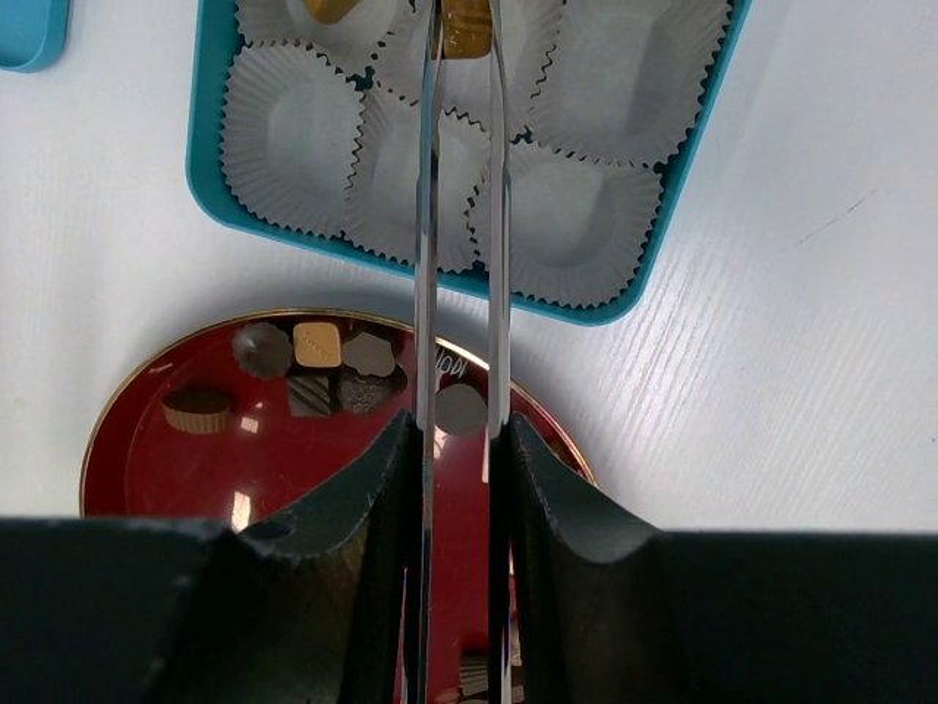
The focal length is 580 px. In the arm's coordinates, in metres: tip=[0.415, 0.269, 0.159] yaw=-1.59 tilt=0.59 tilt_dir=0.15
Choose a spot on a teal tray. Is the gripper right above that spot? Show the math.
Teal tray: at (220, 43)
Where the gripper would land: (497, 305)
Gap right in the image: about -0.104 m
Gap up in the image: about 0.109 m
Image right, in the arm's axes = (cos(yaw), sin(yaw)) = (cos(-1.59), sin(-1.59)) = (-0.019, -1.000)
Image up, in the arm's axes = (-sin(yaw), cos(yaw)) = (1.000, -0.019)
Move = gap right * image right + gap up * image up = -0.104 * (-0.019, -1.000) + 0.109 * (1.000, -0.019) = (0.111, 0.102) m
New position = tip + move = (0.415, 0.269) + (0.111, 0.102) = (0.526, 0.371) m
Length of the move = sqrt(0.111^2 + 0.102^2) = 0.151 m
Lined up (within 0.02 m)? 0.151 >= 0.02, so no
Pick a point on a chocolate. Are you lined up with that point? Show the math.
Chocolate: at (261, 348)
Where the gripper would land: (497, 305)
Gap right in the image: about -0.113 m
Gap up in the image: about -0.020 m
Image right, in the arm's axes = (cos(yaw), sin(yaw)) = (cos(-1.59), sin(-1.59)) = (-0.019, -1.000)
Image up, in the arm's axes = (-sin(yaw), cos(yaw)) = (1.000, -0.019)
Move = gap right * image right + gap up * image up = -0.113 * (-0.019, -1.000) + (-0.020) * (1.000, -0.019) = (-0.018, 0.113) m
New position = tip + move = (0.415, 0.269) + (-0.018, 0.113) = (0.397, 0.382) m
Length of the move = sqrt((-0.018)^2 + 0.113^2) = 0.114 m
Lined up (within 0.02 m)? 0.114 >= 0.02, so no
